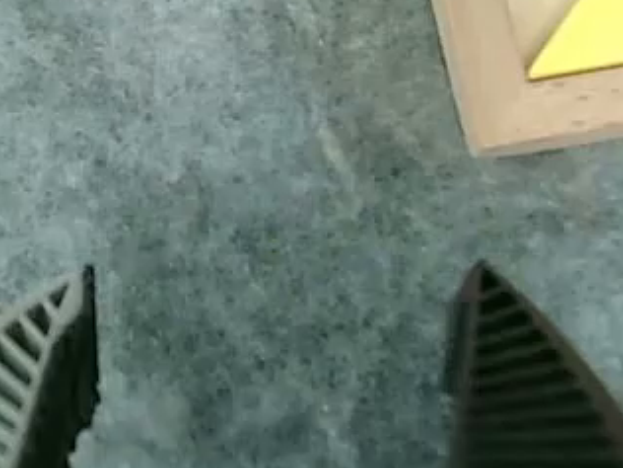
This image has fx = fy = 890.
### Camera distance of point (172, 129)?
It's roughly 13.0 cm from the lens.

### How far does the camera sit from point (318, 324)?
That's 12.8 cm.

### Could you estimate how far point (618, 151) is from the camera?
Depth: 13.3 cm.

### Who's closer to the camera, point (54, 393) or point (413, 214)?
It's point (54, 393).

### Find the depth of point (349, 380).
That's 12.7 cm.

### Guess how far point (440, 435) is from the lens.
That's 12.7 cm.

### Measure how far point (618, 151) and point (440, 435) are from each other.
Just about 4.6 cm.

